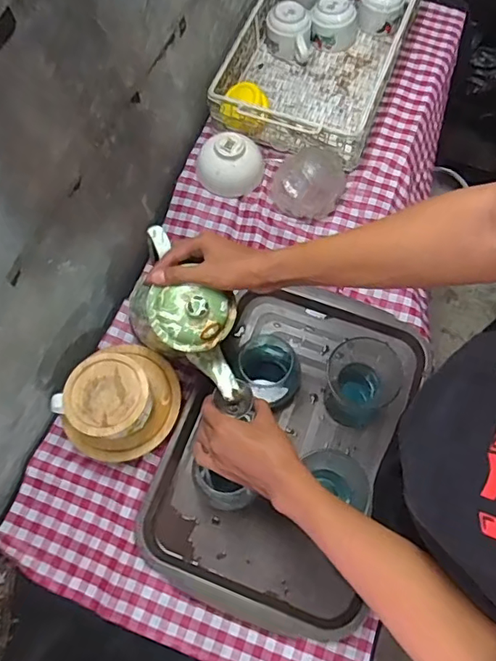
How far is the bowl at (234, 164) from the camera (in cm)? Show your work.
Endpoints: (195, 164), (264, 164)
True size ≈ 11.1 cm
Size in the image = 264 − 195 = 69 px
Focal length ≈ 520 px
Depth = focal length × true size ÷ size in the image = 520 × 11.1 ÷ 69 = 83.7 cm
